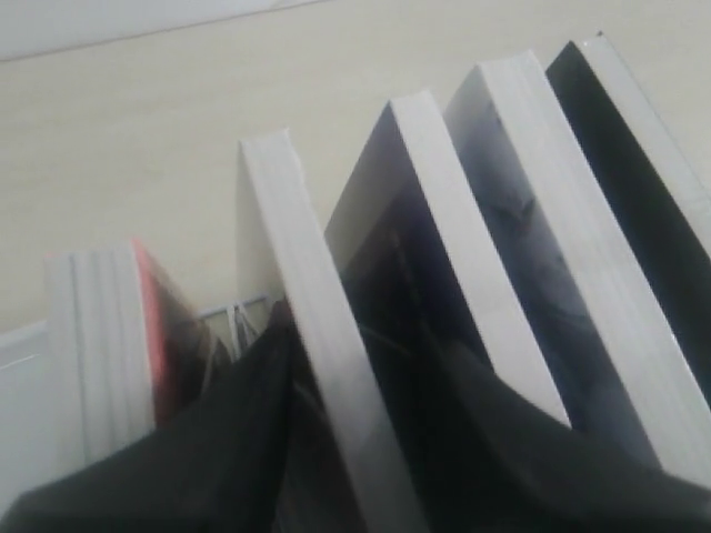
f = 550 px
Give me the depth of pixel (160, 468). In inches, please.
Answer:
Its depth is about 2.5 inches.
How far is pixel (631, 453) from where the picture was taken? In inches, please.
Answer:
That's 4.6 inches.
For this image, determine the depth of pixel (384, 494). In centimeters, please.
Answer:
About 9.9 centimeters.
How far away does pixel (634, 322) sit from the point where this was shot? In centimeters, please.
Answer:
12.2 centimeters or so.
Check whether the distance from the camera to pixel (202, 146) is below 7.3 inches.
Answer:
Nope.
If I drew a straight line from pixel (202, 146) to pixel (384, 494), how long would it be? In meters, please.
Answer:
That's roughly 0.291 meters.
